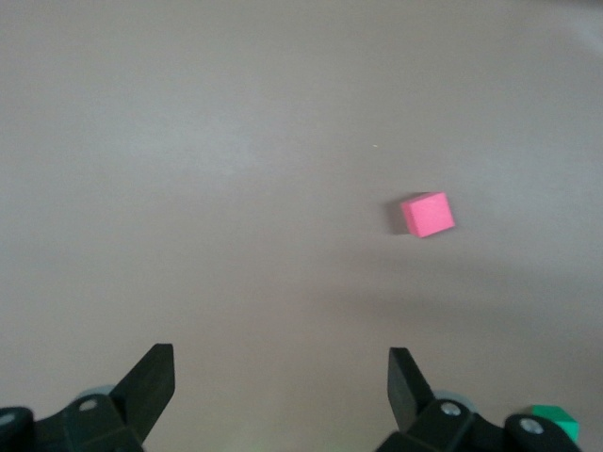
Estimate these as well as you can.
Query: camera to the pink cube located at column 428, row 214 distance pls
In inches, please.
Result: About 23.5 inches.
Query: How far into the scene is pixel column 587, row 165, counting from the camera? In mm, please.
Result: About 640 millimetres.
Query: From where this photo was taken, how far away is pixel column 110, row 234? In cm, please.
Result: About 67.1 centimetres.
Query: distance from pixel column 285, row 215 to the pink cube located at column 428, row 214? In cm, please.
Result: About 24.6 centimetres.
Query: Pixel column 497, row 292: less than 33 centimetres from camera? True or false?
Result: False.
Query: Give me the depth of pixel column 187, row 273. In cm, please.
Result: About 67.6 centimetres.
